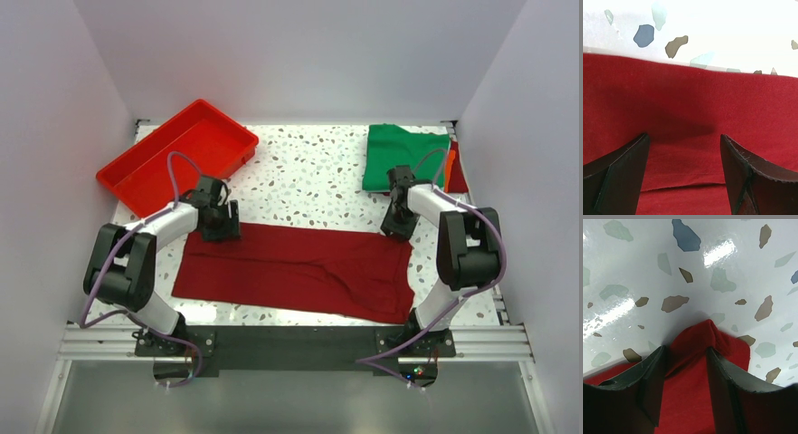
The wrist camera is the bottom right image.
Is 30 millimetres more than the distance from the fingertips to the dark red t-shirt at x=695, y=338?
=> Yes.
